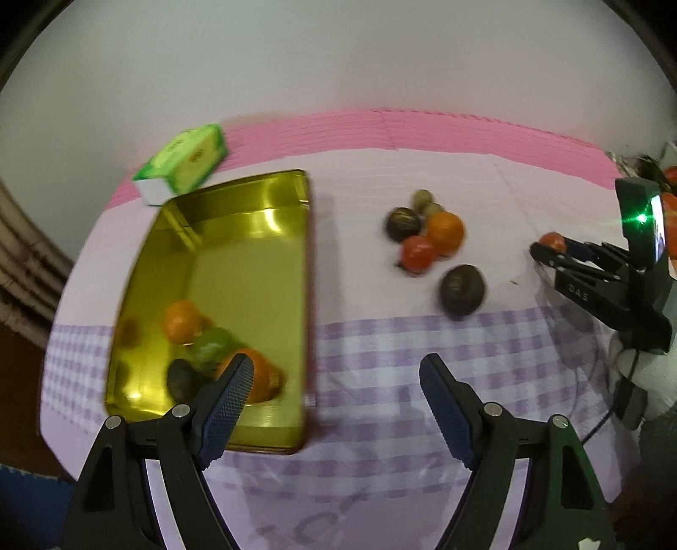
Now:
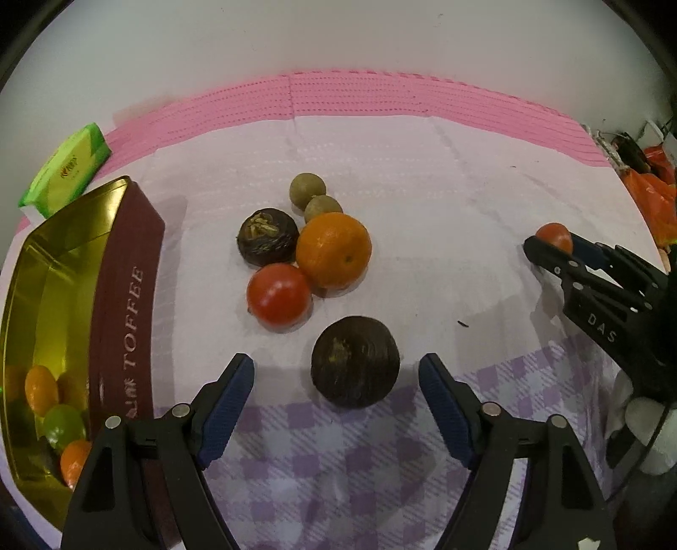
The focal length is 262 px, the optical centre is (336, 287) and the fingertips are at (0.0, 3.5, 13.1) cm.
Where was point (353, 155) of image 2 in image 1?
[440, 180]
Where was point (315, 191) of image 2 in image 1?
[428, 200]
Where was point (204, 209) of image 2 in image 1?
[347, 203]
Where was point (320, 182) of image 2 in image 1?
[430, 195]
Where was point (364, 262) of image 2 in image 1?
[462, 241]
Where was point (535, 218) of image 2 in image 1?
[561, 227]
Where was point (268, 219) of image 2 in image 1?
[406, 212]
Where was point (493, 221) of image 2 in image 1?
[533, 228]
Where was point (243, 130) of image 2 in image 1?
[359, 153]
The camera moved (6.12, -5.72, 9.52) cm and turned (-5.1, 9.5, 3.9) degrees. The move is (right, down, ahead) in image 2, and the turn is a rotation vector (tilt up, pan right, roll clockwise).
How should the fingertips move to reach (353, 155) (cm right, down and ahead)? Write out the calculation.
In image 1: (440, 180)
Lens distortion: too large to triangulate
Depth ≈ 19.8 cm
Right of the camera ≈ 1.3 cm
Down from the camera ≈ -10.9 cm
Offset = (right, down, depth) − fingertips = (1.3, -10.9, 19.8) − (0.0, 3.5, 13.1) = (1.3, -14.4, 6.7) cm
Between the fingers? no
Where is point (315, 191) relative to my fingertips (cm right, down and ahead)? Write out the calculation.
In image 1: (428, 200)
Lens distortion: too large to triangulate
Depth ≈ 15.5 cm
Right of the camera ≈ -1.4 cm
Down from the camera ≈ -5.9 cm
Offset = (right, down, depth) − fingertips = (-1.4, -5.9, 15.5) − (0.0, 3.5, 13.1) = (-1.4, -9.4, 2.4) cm
Between the fingers? no
